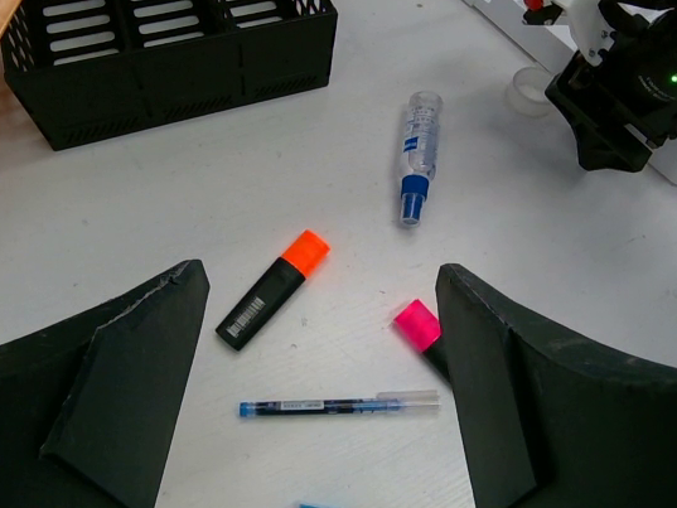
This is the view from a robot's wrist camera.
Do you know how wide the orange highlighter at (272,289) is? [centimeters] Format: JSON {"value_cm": 2.5}
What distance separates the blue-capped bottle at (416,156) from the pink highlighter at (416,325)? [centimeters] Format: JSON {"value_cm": 14.2}
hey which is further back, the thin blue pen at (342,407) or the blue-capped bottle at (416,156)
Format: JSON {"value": "blue-capped bottle"}
